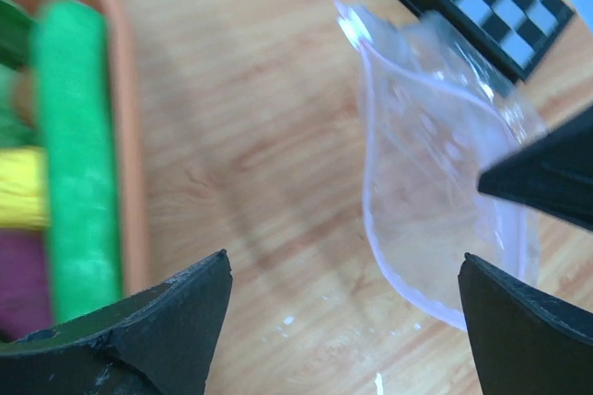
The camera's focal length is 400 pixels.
| forward gripper travel left to the green cucumber at pixel x=69, y=39 | 0.104 meters |
| the green cucumber at pixel x=69, y=39 horizontal side vs hand | left |
